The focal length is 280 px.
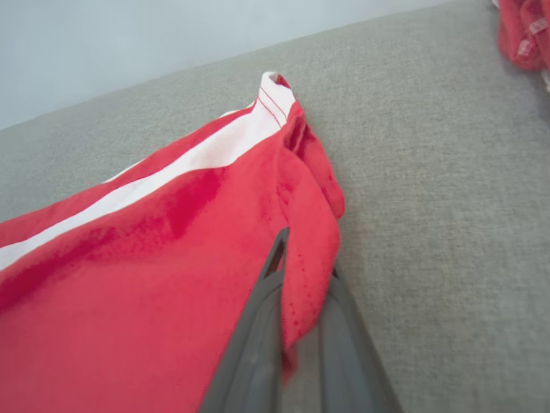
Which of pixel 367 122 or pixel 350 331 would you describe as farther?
pixel 367 122

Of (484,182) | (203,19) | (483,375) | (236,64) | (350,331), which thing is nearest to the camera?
(350,331)

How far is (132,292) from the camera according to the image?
5.69 inches

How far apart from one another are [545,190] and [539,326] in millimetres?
59

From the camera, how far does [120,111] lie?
1.018ft

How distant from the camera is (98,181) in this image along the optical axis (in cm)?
24.0

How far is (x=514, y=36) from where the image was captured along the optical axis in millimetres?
144

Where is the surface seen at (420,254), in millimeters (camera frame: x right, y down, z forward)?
(63, 20, 114)

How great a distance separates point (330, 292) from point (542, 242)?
0.096m

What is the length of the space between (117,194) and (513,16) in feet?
0.858

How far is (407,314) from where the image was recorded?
0.104 m

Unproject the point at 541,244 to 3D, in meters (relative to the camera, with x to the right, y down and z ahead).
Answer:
(0.106, 0.015, 0.097)

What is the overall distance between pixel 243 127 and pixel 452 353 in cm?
16.3

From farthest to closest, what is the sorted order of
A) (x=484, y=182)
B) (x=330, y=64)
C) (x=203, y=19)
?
(x=203, y=19)
(x=330, y=64)
(x=484, y=182)

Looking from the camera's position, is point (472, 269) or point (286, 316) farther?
point (472, 269)

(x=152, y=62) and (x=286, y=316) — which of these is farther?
(x=152, y=62)

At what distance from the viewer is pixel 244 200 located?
0.149 metres

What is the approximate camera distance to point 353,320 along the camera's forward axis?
63 mm

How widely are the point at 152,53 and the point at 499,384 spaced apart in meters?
0.560

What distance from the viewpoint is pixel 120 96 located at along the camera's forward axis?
33.7 centimetres

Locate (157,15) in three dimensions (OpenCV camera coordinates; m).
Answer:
(-0.163, -0.266, 0.427)

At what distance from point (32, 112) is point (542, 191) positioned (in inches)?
32.08

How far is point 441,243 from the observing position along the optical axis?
11.3 centimetres
